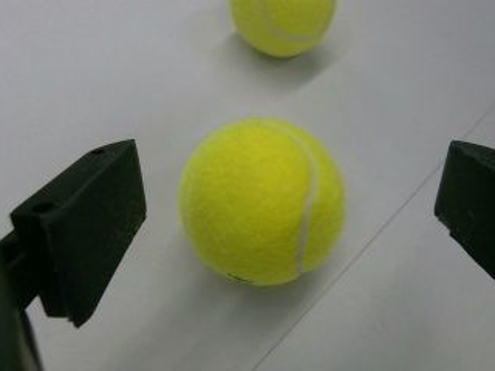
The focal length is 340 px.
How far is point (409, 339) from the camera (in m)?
0.150
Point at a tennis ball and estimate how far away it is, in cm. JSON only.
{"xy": [263, 192], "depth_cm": 10.7}
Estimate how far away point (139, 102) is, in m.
0.198
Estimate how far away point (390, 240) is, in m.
0.174
